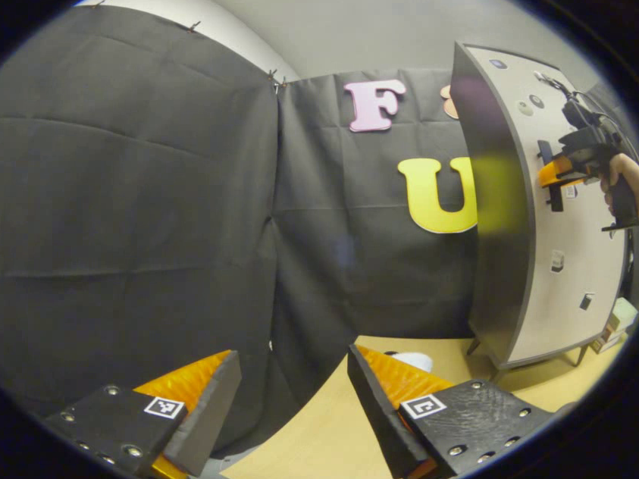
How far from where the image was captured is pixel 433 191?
86.8cm

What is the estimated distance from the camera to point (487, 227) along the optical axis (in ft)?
1.881

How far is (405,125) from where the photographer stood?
0.926m

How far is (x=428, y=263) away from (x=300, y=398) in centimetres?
99.4

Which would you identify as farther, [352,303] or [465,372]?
[352,303]

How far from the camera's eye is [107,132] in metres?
0.393

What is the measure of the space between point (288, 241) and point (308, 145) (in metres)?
0.509

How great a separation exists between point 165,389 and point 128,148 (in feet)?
2.260

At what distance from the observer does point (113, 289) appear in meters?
0.424

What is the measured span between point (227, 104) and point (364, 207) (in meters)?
0.747

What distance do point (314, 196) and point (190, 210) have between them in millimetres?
519

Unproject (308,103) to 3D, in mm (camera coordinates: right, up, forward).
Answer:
(-40, 784, 1056)

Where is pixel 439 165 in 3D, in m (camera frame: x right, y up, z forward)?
(0.499, 0.334, 0.867)

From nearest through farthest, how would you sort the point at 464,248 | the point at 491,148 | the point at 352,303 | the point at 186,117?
the point at 491,148
the point at 186,117
the point at 464,248
the point at 352,303

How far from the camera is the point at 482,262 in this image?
2.022 feet

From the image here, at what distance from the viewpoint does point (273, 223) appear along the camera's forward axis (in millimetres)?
1024

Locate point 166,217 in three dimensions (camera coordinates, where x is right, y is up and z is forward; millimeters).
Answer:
(-432, 70, 586)

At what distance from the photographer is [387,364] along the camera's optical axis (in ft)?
0.395

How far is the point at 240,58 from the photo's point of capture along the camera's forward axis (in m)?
0.848

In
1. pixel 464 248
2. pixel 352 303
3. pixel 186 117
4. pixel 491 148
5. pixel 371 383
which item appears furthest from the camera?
pixel 352 303

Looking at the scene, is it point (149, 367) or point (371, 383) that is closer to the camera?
point (371, 383)

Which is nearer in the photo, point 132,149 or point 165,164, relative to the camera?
point 132,149

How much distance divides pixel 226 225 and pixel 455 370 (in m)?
0.941
